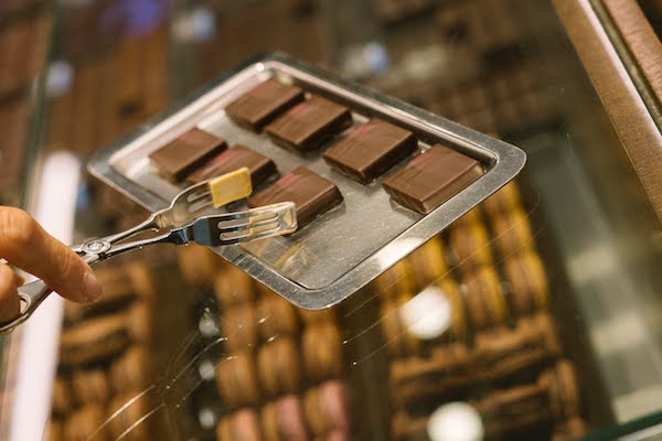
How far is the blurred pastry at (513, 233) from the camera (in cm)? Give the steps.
Edges: (507, 213), (518, 254)
Physical size: about 1.9 cm
Size in the image = sqrt((518 - 507)^2 + (254 - 213)^2) = 42 px
Focal length: about 1240 px
Distance from the camera = focal length * physical size / size in the image = 1240 * 1.9 / 42 = 56.1 cm
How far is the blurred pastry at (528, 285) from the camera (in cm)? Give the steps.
Edges: (519, 255), (535, 308)
Physical size: about 2.3 cm
Size in the image = sqrt((535 - 519)^2 + (308 - 255)^2) = 55 px
Distance from the camera = focal length * physical size / size in the image = 1240 * 2.3 / 55 = 51.9 cm
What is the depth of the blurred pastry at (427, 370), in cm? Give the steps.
Edges: (391, 386), (474, 360)
Physical size: about 3.5 cm
Size in the image = sqrt((474 - 391)^2 + (386 - 360)^2) = 87 px
Distance from the camera = focal length * physical size / size in the image = 1240 * 3.5 / 87 = 49.9 cm
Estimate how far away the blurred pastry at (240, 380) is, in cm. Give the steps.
Edges: (238, 352), (238, 407)
Physical size: about 2.3 cm
Size in the image = 407 - 352 = 55 px
Distance from the camera = focal length * physical size / size in the image = 1240 * 2.3 / 55 = 51.9 cm
